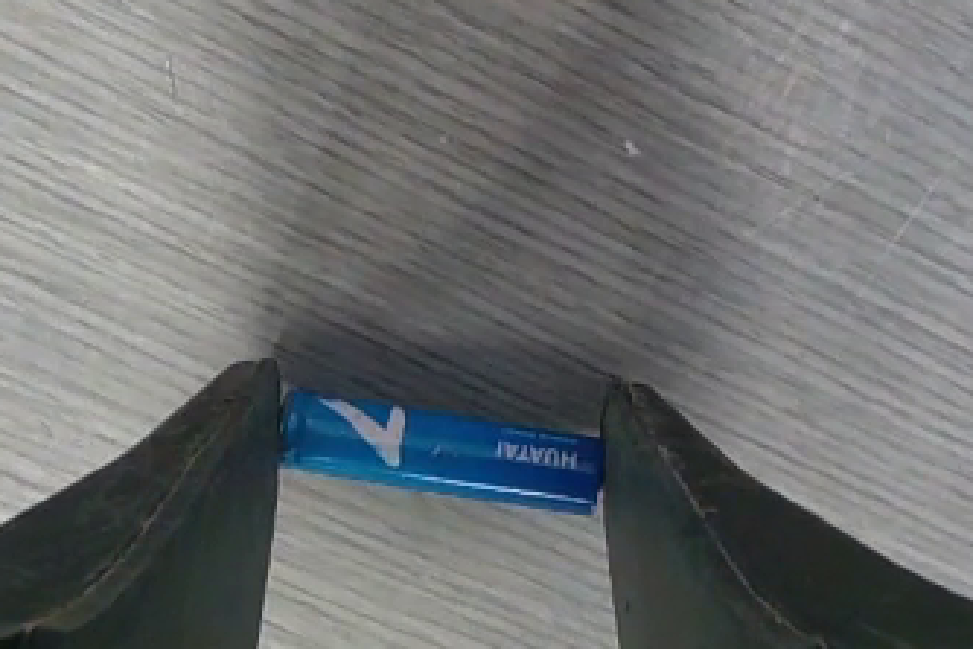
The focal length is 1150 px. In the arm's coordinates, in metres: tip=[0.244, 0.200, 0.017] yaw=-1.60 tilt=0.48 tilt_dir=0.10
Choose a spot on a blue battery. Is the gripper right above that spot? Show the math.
Blue battery: at (371, 440)
Where the gripper would land: (440, 395)
Gap right in the image ≈ -0.009 m
Gap up in the image ≈ -0.004 m
Image right, in the arm's axes = (cos(yaw), sin(yaw)) = (cos(-1.60), sin(-1.60)) = (-0.029, -1.000)
Image up, in the arm's axes = (-sin(yaw), cos(yaw)) = (1.000, -0.029)
Move = gap right × image right + gap up × image up = -0.009 × (-0.029, -1.000) + (-0.004) × (1.000, -0.029) = (-0.004, 0.009) m
Target = tip + move = (0.244, 0.200) + (-0.004, 0.009) = (0.240, 0.209) m
Length of the move = √((-0.004)² + 0.009²) = 0.010 m
Lined up (within 0.02 m)? 0.010 < 0.02, so yes
